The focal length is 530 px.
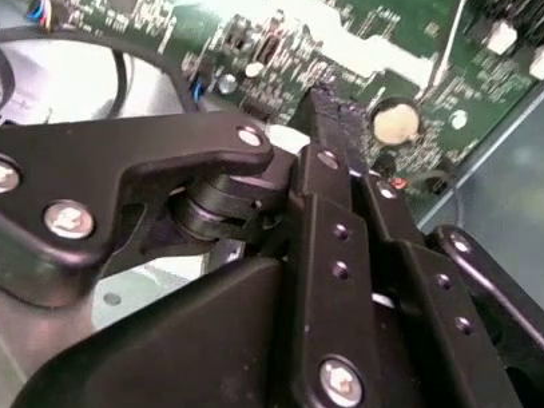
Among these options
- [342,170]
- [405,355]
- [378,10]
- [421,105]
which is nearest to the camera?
[405,355]

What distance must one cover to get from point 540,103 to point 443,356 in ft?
0.56

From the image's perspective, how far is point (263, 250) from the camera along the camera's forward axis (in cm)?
11.0

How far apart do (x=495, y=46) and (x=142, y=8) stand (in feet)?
0.44

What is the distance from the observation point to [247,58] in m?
0.21

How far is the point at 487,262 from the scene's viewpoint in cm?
11.6

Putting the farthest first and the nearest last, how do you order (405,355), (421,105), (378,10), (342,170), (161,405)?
(421,105) > (378,10) > (342,170) > (405,355) > (161,405)

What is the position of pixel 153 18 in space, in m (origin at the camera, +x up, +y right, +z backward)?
(0.074, -0.047, -0.207)

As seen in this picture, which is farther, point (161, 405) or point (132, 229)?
point (132, 229)

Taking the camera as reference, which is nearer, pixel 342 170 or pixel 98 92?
pixel 342 170

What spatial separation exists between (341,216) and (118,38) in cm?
15.5

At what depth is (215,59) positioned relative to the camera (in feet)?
0.71

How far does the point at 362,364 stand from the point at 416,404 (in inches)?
0.58

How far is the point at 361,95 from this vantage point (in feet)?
0.73

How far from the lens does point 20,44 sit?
0.759 feet

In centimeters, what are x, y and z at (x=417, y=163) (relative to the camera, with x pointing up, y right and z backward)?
(1.9, 6.7, -24.4)

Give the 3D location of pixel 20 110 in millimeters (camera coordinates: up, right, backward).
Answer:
(45, -121, -253)

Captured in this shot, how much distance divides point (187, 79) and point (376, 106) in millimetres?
81

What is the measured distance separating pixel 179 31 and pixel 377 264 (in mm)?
145

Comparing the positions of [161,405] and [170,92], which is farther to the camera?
[170,92]

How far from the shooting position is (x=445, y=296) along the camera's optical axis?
9.0 centimetres

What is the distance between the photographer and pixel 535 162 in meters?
0.20

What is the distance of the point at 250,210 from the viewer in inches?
4.41
